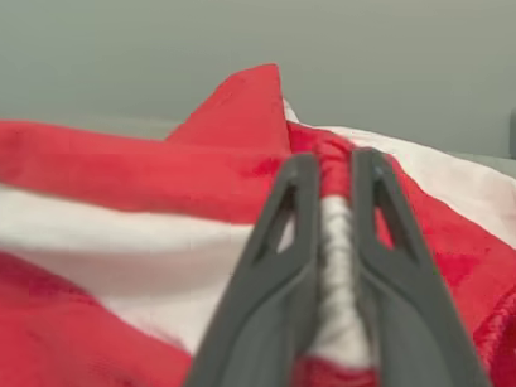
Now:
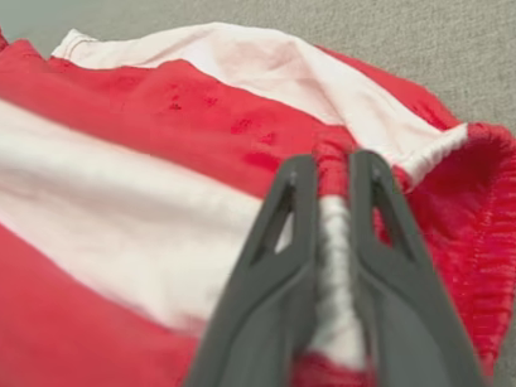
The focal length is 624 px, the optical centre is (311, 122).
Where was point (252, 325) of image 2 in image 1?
on the gripper
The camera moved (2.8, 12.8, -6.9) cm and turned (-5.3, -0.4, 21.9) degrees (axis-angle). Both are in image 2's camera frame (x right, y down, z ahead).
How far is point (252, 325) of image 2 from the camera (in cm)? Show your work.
In image 1: it moves with the camera, so can't triangulate
Estimated depth ≈ 7.2 cm
